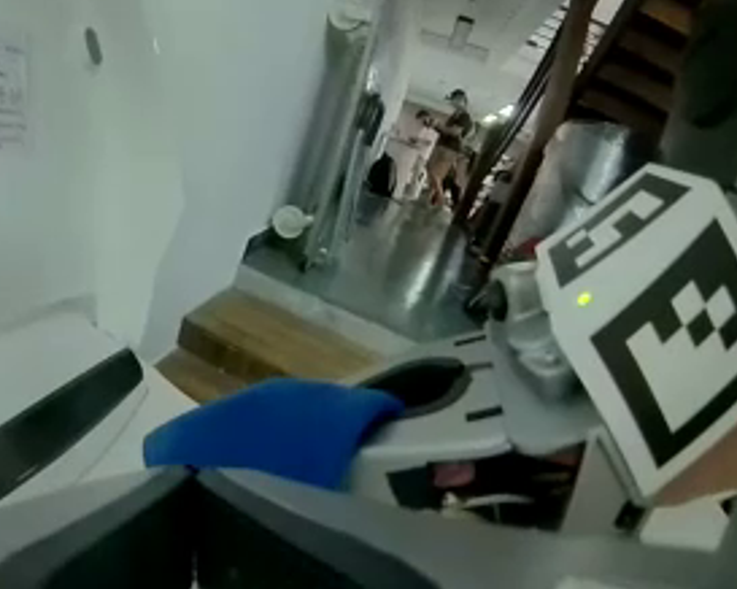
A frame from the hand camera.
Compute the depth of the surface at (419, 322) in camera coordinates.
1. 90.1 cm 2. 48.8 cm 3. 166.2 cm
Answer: 3. 166.2 cm
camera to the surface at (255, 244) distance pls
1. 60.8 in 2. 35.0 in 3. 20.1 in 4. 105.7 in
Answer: 1. 60.8 in
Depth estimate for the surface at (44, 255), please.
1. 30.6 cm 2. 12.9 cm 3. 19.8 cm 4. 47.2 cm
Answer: 1. 30.6 cm
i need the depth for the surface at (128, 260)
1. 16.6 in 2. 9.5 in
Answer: 1. 16.6 in
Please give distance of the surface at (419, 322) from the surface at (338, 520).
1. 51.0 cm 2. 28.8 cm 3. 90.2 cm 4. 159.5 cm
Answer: 4. 159.5 cm
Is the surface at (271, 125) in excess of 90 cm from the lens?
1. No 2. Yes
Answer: 2. Yes
